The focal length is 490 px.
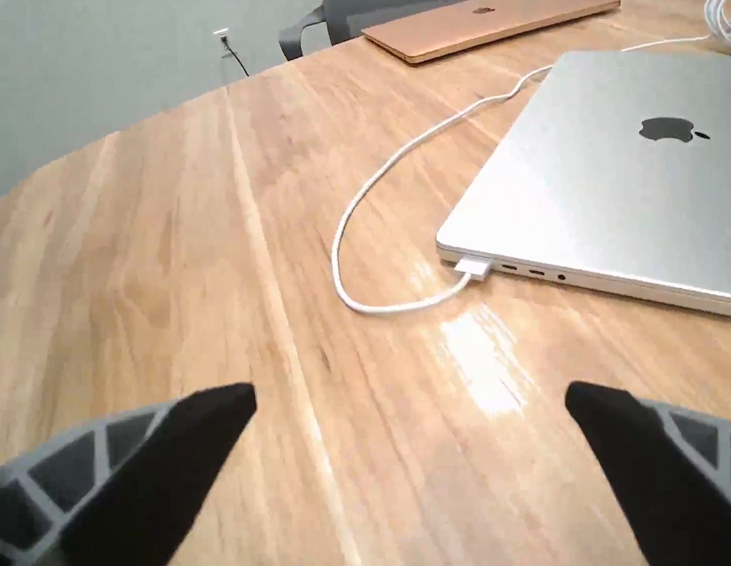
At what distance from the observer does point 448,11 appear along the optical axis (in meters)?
0.656

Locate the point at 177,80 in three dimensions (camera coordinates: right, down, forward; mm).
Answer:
(-855, -903, 2128)

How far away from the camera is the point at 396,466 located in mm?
197

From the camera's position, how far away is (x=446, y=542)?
170 millimetres

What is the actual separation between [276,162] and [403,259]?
20.1 centimetres

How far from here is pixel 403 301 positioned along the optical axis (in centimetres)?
26.5

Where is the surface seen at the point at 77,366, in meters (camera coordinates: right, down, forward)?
(-0.178, 0.052, 0.295)

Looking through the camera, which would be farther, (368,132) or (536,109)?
(368,132)

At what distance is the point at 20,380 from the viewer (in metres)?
0.299

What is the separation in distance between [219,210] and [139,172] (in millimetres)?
166

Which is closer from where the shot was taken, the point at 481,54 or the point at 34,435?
the point at 34,435

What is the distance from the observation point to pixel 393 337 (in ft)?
0.815

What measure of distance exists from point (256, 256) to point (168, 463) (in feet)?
0.838

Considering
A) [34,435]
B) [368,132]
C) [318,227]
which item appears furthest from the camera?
[368,132]

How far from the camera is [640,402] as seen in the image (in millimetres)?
89

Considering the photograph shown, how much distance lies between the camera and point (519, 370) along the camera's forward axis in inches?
8.42

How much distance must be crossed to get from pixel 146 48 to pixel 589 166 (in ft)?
7.359

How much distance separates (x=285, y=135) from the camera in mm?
478

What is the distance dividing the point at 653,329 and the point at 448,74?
38.5 cm

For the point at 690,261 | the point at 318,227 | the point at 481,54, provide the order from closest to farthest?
the point at 690,261 → the point at 318,227 → the point at 481,54

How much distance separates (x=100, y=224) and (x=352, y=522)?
369mm

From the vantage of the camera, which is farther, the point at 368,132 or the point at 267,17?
the point at 267,17

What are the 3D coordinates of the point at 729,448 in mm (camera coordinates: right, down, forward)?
(57, 27, 68)
